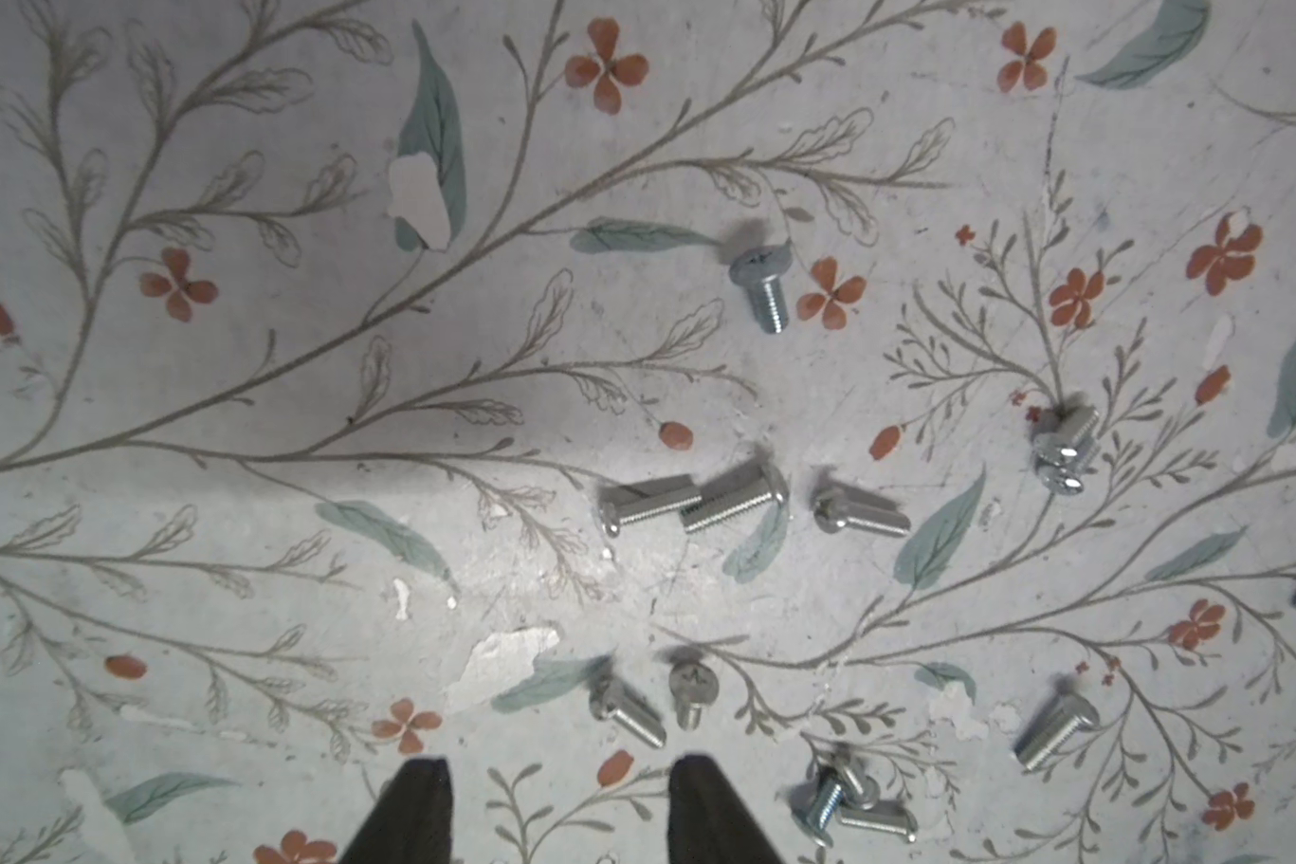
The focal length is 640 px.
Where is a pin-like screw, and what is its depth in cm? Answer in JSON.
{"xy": [769, 487], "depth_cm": 13.8}
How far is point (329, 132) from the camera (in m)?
0.11
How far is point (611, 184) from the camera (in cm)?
12.2
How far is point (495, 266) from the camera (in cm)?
12.4
